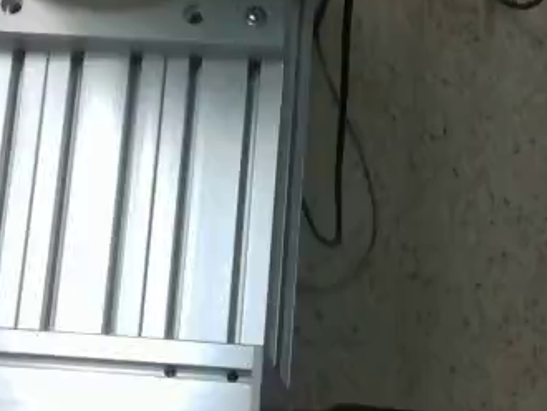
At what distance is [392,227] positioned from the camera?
1287 millimetres

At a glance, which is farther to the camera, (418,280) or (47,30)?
(418,280)

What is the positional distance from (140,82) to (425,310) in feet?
2.695

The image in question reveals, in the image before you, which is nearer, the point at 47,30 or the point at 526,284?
the point at 47,30

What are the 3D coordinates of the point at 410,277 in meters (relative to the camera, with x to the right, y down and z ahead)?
(0.171, 0.090, 1.274)

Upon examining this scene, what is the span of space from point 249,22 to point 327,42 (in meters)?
0.848

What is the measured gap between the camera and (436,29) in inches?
52.97

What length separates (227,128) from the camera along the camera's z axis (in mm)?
500

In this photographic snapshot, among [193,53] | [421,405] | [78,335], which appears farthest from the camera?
[421,405]

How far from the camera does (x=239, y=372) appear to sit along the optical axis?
0.472 metres

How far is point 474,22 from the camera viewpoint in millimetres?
1347

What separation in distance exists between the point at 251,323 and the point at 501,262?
85.5 centimetres

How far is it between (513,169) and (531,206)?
0.170 feet

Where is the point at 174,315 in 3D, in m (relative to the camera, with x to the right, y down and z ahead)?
(-0.048, 0.053, 0.486)

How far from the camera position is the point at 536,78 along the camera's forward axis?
1.328m

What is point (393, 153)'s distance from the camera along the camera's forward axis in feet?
4.293

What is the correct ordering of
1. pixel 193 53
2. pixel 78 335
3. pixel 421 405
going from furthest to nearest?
1. pixel 421 405
2. pixel 193 53
3. pixel 78 335

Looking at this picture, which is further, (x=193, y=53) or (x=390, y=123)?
(x=390, y=123)

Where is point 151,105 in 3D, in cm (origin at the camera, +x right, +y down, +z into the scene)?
(-6.1, -5.0, 50.6)

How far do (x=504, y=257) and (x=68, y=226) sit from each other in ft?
2.879

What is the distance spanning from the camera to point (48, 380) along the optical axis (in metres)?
0.471

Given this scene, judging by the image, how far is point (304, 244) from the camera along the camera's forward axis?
1293 millimetres

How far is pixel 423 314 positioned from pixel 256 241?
814mm
